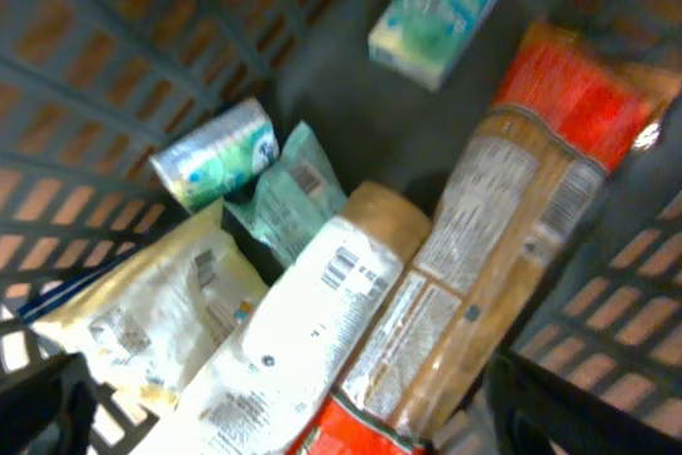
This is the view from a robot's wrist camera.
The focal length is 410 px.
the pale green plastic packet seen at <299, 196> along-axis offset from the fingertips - 16.7 centimeters.
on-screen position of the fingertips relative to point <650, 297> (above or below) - Below.
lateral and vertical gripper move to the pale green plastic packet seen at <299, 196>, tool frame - Right: 0.5 centimeters / down: 2.2 centimeters.
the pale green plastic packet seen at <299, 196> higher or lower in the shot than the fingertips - Higher.
